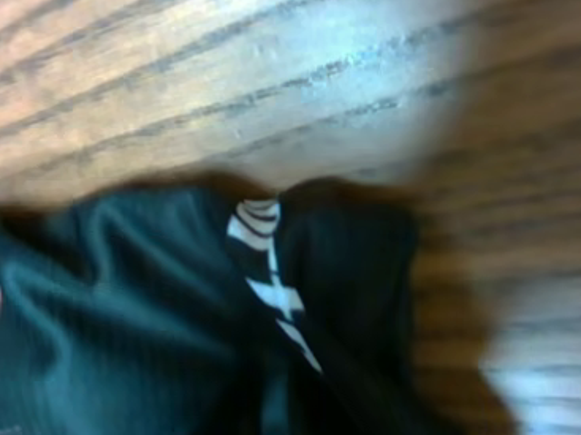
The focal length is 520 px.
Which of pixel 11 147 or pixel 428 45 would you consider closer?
pixel 428 45

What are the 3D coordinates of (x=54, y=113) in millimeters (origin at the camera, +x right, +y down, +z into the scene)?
(-43, -19, 92)

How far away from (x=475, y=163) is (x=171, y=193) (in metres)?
0.050

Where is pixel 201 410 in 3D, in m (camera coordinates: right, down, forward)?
(-0.017, 0.037, 0.099)

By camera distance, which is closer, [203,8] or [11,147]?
[203,8]

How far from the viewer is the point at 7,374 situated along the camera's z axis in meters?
0.115

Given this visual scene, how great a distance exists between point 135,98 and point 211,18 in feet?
0.065

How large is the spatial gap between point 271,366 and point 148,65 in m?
0.056

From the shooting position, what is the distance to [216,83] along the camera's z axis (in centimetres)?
8.1

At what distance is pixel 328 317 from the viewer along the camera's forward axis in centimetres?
8.7

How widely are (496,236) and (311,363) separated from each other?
0.118 ft

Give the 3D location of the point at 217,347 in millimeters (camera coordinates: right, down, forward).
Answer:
(-14, 24, 96)

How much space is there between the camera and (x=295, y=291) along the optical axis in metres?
0.085

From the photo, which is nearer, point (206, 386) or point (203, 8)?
point (203, 8)

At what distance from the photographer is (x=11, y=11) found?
8.6 centimetres

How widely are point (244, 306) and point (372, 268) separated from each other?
24 millimetres

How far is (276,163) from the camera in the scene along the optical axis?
8.4 cm

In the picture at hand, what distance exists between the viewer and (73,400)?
4.24 inches

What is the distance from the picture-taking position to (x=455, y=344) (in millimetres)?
88

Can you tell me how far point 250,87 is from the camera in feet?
0.262

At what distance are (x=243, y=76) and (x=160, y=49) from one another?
0.015m
